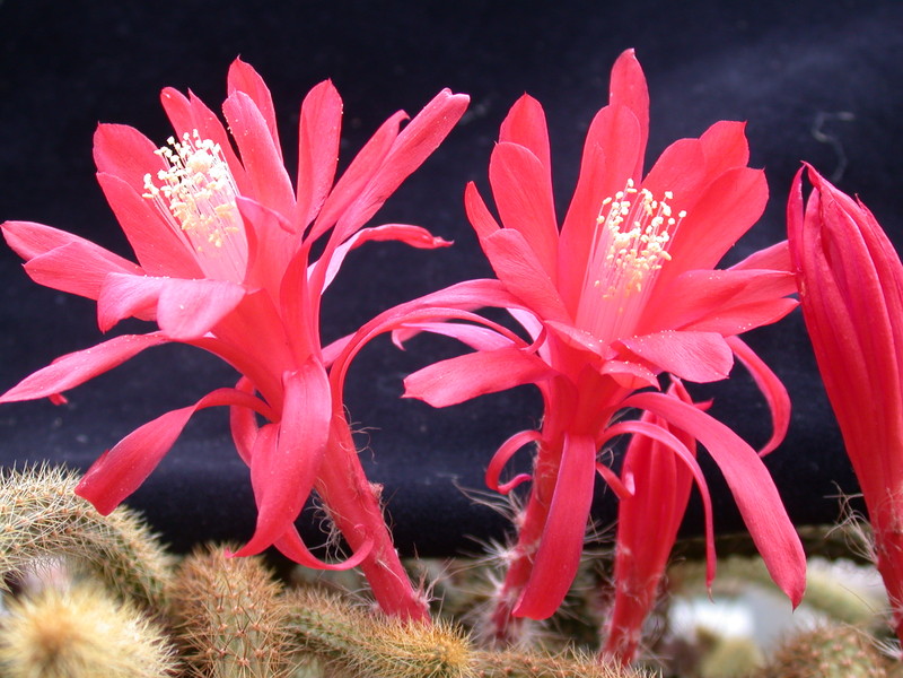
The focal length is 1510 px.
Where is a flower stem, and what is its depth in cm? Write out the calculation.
Pixel: (366, 526)
Endpoints: (334, 419), (406, 618)
Span in the image = √((406 − 334)² + (618 − 419)²) = 212 px
Physical span ≈ 3.7 cm
Depth = focal length × physical span ÷ span in the image = 1510 × 3.7 ÷ 212 = 26.4 cm
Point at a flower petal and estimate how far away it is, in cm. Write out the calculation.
Pixel: (743, 488)
Endpoints: (659, 393), (804, 590)
Span in the image = √((804 − 659)² + (590 − 393)²) = 245 px
Physical span ≈ 4.0 cm
Depth = focal length × physical span ÷ span in the image = 1510 × 4.0 ÷ 245 = 24.7 cm
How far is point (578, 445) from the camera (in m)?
0.260
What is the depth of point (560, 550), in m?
0.249
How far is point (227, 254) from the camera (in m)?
0.265
